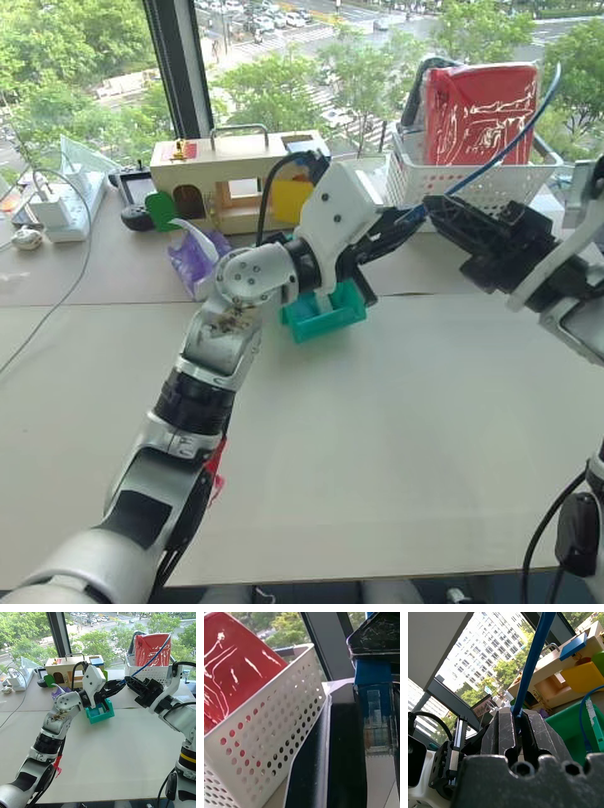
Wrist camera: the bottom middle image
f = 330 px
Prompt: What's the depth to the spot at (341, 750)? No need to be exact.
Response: 7 cm.

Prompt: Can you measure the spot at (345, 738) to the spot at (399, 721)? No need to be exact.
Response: 2 cm.

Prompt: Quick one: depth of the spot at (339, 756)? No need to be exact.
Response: 7 cm.

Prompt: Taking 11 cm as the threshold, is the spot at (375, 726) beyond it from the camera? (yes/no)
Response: No.

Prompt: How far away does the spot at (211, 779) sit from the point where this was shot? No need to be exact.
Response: 37 cm.

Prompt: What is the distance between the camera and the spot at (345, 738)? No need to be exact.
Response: 7 cm.

